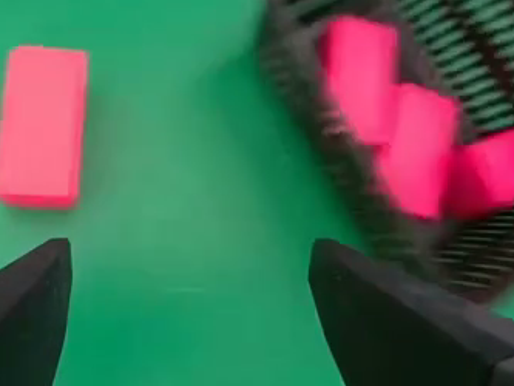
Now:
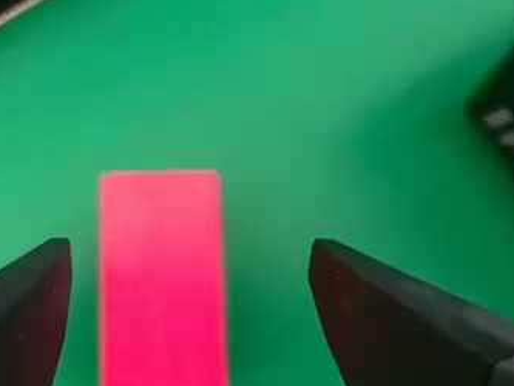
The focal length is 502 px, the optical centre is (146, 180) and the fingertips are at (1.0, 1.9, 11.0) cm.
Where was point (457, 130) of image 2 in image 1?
[242, 62]
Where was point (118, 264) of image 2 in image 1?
[11, 102]
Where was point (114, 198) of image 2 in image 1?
[16, 62]
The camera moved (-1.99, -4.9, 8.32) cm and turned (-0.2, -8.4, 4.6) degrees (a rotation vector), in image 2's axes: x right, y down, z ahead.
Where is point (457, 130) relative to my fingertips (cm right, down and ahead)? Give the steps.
Match in image 1: (242, 62)
Lens distortion: small
Without the rotation = (242, 62) rotated by (0.2, 8.4, -4.6) degrees = (311, 45)
Disparity in x = 311 - 457 = -146 px
Pixels from centre = 311 - 146 = 165 px
Depth = (focal length * move right - pixels from centre * move ahead) / disparity = (502 * (-1.99) - 165 * 8.32) / (-146) = (-998.98 - 1372.8) / (-146) = -2371.78 / (-146) = 16.2 cm
Right of the camera: about 10.2 cm
Down from the camera: about -1.6 cm
From the fingertips = (right, down, depth) - fingertips = (10.2, -1.6, 16.2) - (1.0, 1.9, 11.0) = (9.2, -3.5, 5.2) cm
Between the fingers? no
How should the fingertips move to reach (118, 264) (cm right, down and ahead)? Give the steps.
Match in image 1: (11, 102)
Lens distortion: small
Without the rotation = (11, 102) rotated by (0.2, 8.4, -4.6) degrees = (82, 110)
Disparity in y = 110 - 264 = -154 px
Pixels from centre = 110 - 180 = -70 px
Depth = (focal length * move down - pixels from centre * move ahead) / disparity = (502 * (-4.9) - (-70) * 8.32) / (-154) = (-2459.8 - (-582.4)) / (-154) = -1877.4 / (-154) = 12.2 cm
Right of the camera = (x - centre x) * depth / focal length = (118 - 146) * 12.2 / 502 = -0.7 cm
Down from the camera = (y - centre y) * depth / focal length = (264 - 180) * 12.2 / 502 = 2.0 cm
From the fingertips = (right, down, depth) - fingertips = (-0.7, 2.0, 12.2) - (1.0, 1.9, 11.0) = (-1.7, 0.1, 1.2) cm
Between the fingers? maybe
